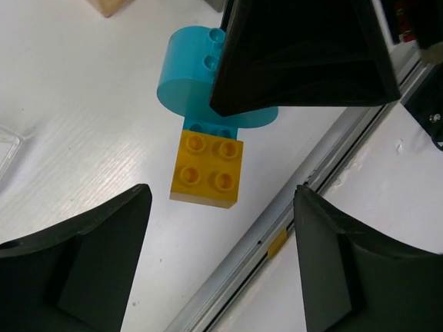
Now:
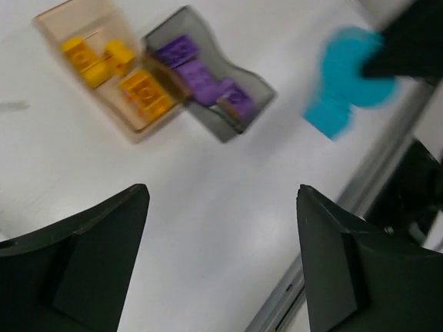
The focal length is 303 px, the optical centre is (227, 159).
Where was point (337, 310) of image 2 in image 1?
on the gripper
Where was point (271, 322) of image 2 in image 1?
[280, 218]
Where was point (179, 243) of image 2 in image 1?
[169, 132]
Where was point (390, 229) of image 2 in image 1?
[436, 117]
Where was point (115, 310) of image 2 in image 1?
on the gripper
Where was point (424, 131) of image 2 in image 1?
out of view
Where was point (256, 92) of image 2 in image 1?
out of view
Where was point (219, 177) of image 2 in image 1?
hidden
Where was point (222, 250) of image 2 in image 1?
hidden
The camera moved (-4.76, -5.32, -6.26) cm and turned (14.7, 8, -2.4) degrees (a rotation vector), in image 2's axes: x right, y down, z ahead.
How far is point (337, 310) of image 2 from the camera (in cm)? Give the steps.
In image 1: it moves with the camera, so can't triangulate
Estimated depth ≈ 8.6 cm
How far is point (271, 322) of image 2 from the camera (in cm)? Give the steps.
In image 1: (280, 218)
Lens distortion: small
With the camera's turn undone = (280, 218) rotated by (-14.7, -8, 2.4) degrees = (235, 305)
Parallax in x = 235 − 271 = -36 px
Pixels from centre = 235 − 227 = 8 px
Depth = (focal length × move right − pixels from centre × move ahead) / parallax = (303 × (-4.76) − 8 × (-6.26)) / (-36) = (-1442.28 − (-50.08)) / (-36) = -1392.2 / (-36) = 38.7 cm
